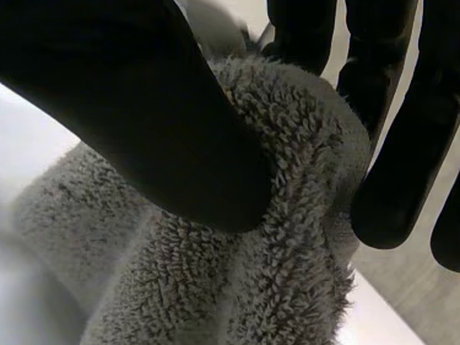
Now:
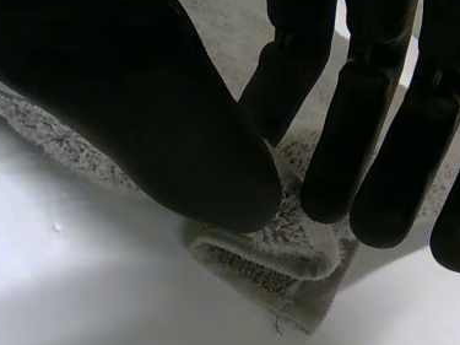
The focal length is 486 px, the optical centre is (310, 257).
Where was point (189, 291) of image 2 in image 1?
out of view
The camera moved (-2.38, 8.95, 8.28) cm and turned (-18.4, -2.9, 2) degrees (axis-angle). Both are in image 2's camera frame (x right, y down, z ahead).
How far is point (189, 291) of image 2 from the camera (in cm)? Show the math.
Match in image 1: out of view, so can't triangulate
Depth by eye ≈ 18.3 cm
